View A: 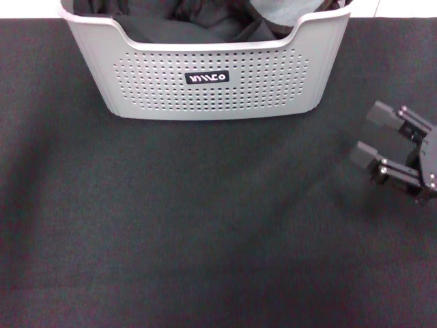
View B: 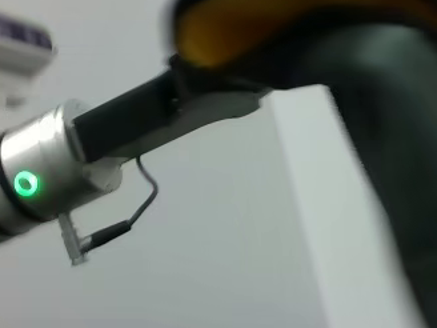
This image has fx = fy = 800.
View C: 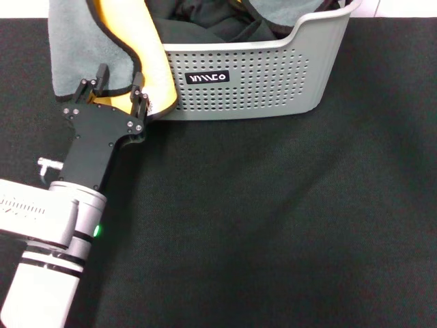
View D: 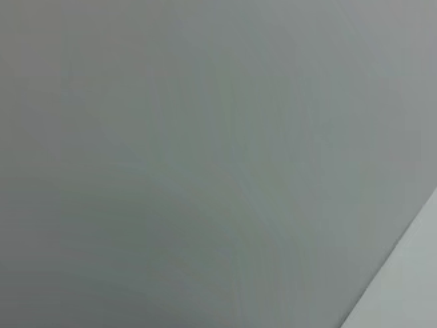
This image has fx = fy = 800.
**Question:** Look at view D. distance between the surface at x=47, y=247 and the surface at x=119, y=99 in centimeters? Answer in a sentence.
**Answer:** The direct distance between the surface at x=47, y=247 and the surface at x=119, y=99 works out to 12.6 centimeters.

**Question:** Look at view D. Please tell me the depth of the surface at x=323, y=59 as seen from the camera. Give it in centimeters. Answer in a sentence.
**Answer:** Measured from the camera, the surface at x=323, y=59 is 53.6 centimeters away.

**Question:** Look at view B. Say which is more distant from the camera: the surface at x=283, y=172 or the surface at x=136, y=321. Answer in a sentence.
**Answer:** Comparing the surface at x=283, y=172 with the surface at x=136, y=321, the object at greater depth is the surface at x=283, y=172.

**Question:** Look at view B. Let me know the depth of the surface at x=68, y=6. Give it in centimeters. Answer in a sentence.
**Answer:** The range from the camera to the surface at x=68, y=6 is 92.2 centimeters.

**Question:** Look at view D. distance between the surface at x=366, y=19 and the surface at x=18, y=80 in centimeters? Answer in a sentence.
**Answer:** Going straight from the surface at x=366, y=19 to the surface at x=18, y=80 covers 22.3 centimeters.

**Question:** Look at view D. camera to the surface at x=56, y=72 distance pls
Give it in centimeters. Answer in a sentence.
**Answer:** The camera is separated from the surface at x=56, y=72 by 50.7 centimeters.

